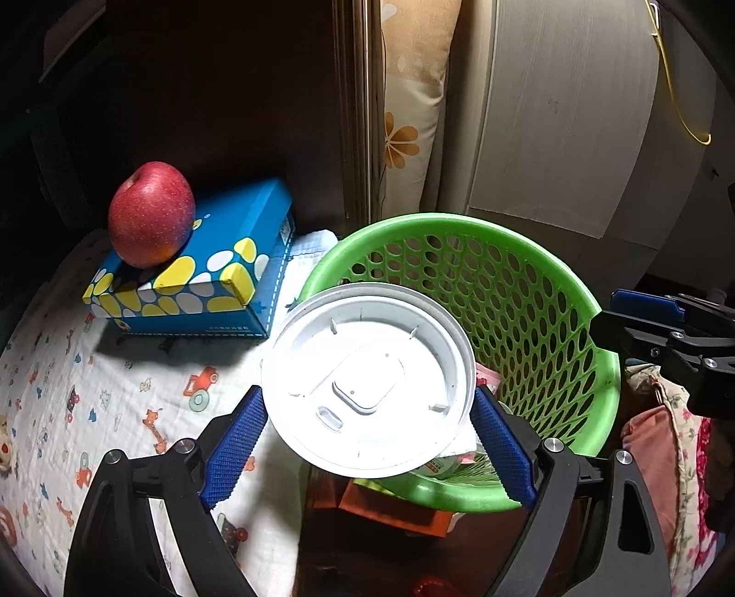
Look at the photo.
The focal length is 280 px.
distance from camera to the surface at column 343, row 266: 243 mm
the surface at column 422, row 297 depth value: 139 mm
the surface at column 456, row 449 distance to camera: 285 mm
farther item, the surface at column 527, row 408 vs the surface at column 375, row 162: the surface at column 375, row 162
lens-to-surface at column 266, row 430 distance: 190 mm
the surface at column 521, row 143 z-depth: 385 mm
